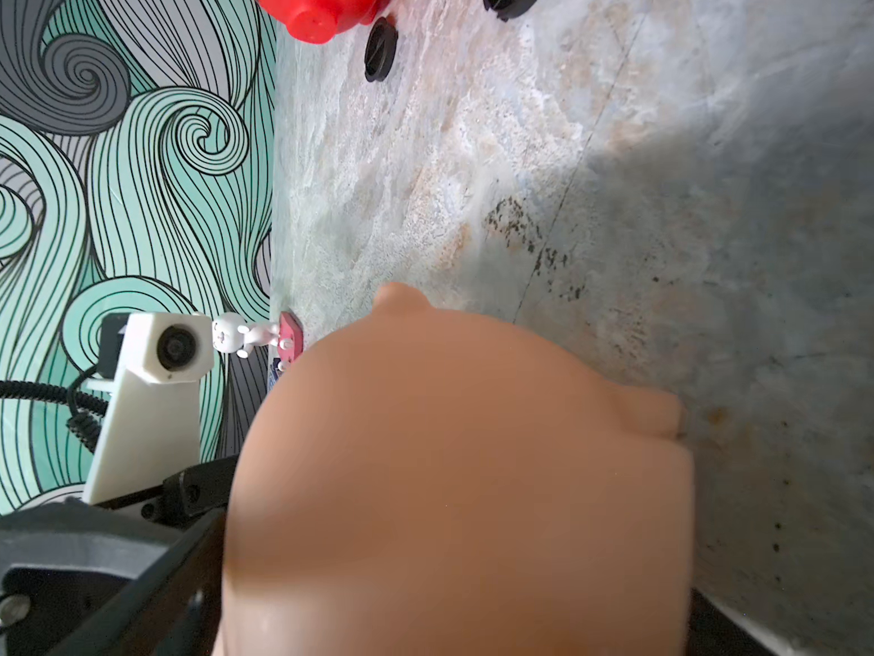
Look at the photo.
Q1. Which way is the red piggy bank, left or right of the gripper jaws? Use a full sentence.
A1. The side of the gripper that the red piggy bank is on is the left.

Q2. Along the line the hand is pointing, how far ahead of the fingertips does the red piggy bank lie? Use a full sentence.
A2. Looking down the gripper's axis, the fingertips are behind the red piggy bank by 20.5 cm.

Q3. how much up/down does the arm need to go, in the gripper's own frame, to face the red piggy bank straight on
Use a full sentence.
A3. The up/down offset of the red piggy bank from the tool axis, in the end effector's frame, is 13.8 cm up.

